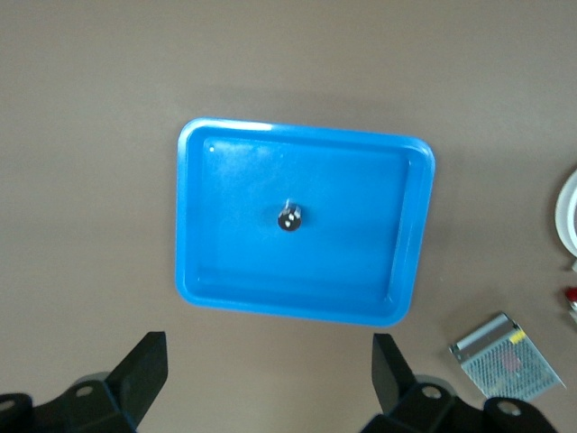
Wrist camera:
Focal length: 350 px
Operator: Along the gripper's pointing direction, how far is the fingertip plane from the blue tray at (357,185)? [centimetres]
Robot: About 32.7 centimetres
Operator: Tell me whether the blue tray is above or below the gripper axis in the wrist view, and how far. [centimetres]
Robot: 8.2 centimetres up
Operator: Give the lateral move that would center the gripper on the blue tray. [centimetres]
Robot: 10.1 centimetres right
